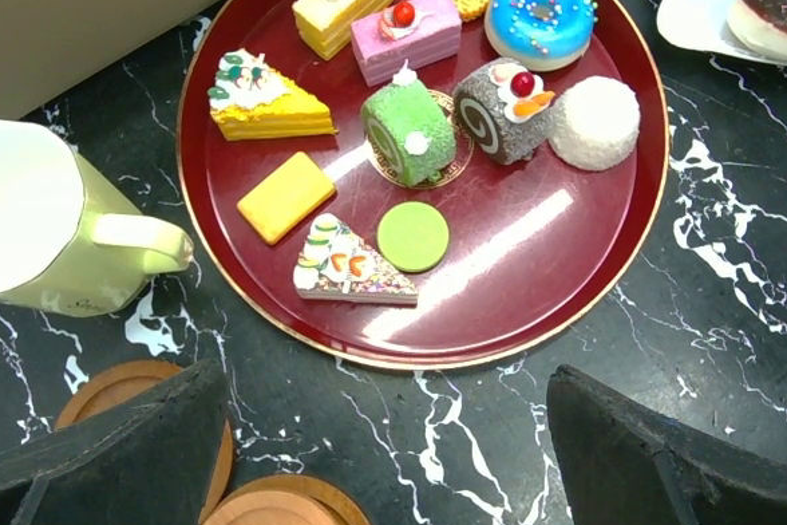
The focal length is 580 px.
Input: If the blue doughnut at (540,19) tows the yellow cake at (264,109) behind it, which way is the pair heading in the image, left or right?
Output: right
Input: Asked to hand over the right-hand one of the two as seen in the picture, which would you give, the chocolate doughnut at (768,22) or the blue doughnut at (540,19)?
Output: the chocolate doughnut
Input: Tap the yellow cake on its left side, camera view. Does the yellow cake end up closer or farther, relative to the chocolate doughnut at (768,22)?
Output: closer
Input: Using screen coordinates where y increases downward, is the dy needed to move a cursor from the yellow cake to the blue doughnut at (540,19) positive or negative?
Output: negative
